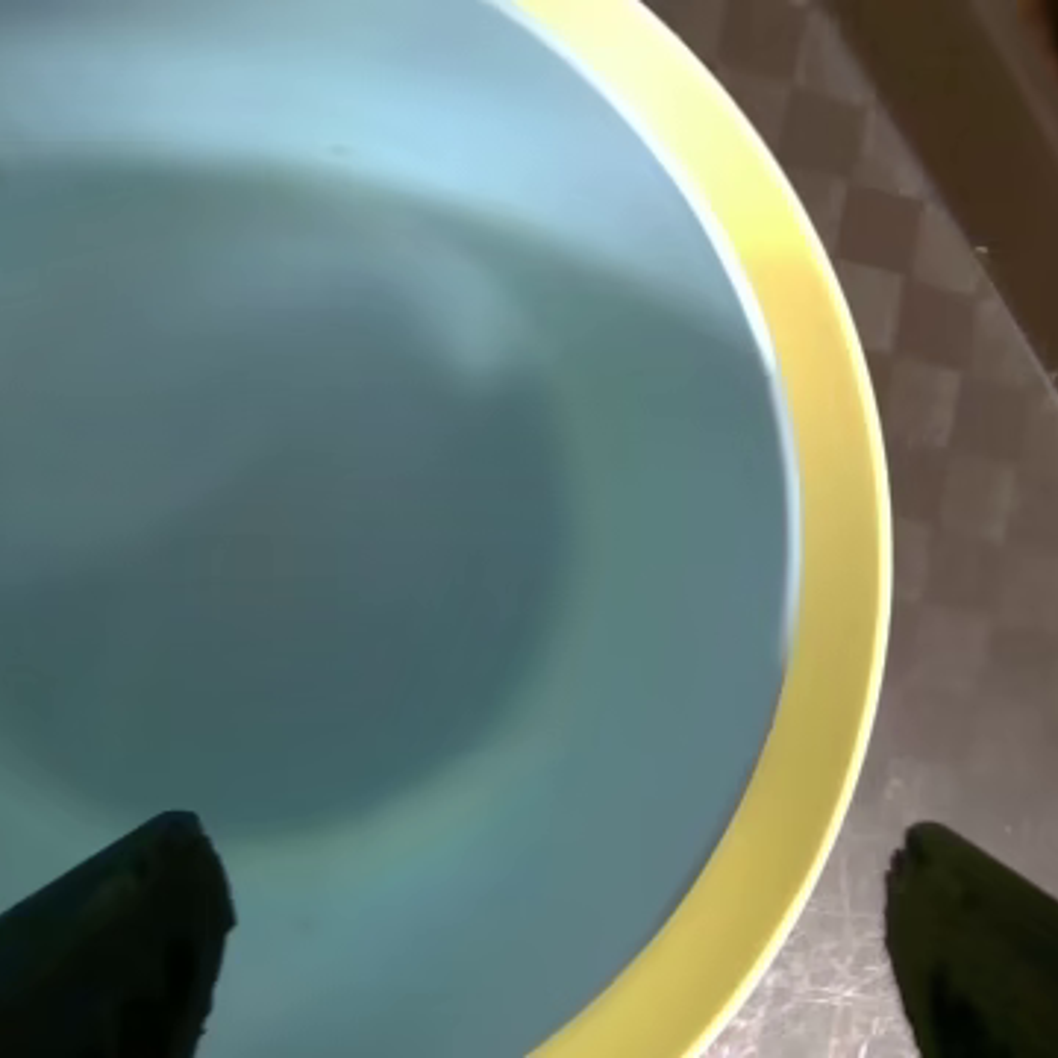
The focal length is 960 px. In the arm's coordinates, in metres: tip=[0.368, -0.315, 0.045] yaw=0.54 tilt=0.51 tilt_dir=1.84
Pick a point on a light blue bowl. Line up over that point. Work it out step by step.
Light blue bowl: at (195, 442)
Going straight down, the gripper lands at: (499, 765)
Offset right in the image ~ -0.044 m
Offset up in the image ~ 0.047 m
Image right, in the arm's axes = (cos(yaw), sin(yaw)) = (cos(0.54), sin(0.54)) = (0.858, 0.514)
Image up, in the arm's axes = (-sin(yaw), cos(yaw)) = (-0.514, 0.858)
Move = offset right * image right + offset up * image up = -0.044 * (0.858, 0.514) + 0.047 * (-0.514, 0.858) = (-0.062, 0.018) m
Target = tip + move = (0.368, -0.315) + (-0.062, 0.018) = (0.306, -0.297) m
Distance to move = sqrt((-0.062)**2 + 0.018**2) = 0.065 m
Lined up to begin with (within 0.02 m)? 0.065 >= 0.02, so no
